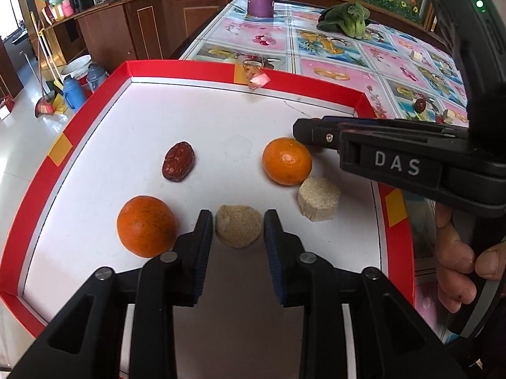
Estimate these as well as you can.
If you extend the line from the dark red date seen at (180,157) through the purple bottle seen at (263,4) beyond the purple bottle seen at (263,4), does it keep heading left or right horizontally? right
If the photo were rotated 90 degrees counterclockwise, would the dark red date appear above or below the purple bottle seen at (263,4)? below
To bring the camera into contact with one of the purple bottle seen at (263,4) or the dark red date, which needs more travel? the purple bottle
Suppose a depth-based mist overlay is applied to the picture. Which of the purple bottle seen at (263,4) or the dark red date would be hidden less by the mist? the dark red date
Treating the image as a 2D array with row 0 at the bottom, is the purple bottle seen at (263,4) in a lower-numbered row than the dark red date? no
